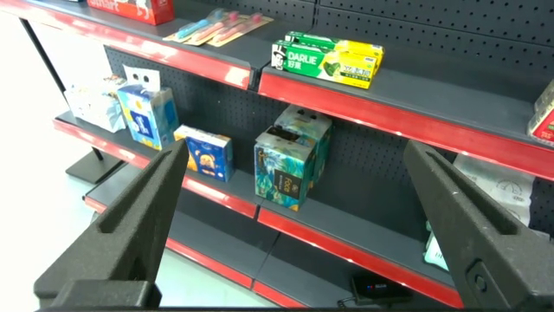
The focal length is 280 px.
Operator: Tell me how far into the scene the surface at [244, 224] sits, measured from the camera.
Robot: 113.8 centimeters
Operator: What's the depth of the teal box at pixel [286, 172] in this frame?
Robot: 69.4 centimeters
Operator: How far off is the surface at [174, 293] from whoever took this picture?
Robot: 103.0 centimeters
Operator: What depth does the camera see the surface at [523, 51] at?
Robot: 57.4 centimeters
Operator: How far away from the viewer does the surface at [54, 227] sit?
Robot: 117.9 centimeters
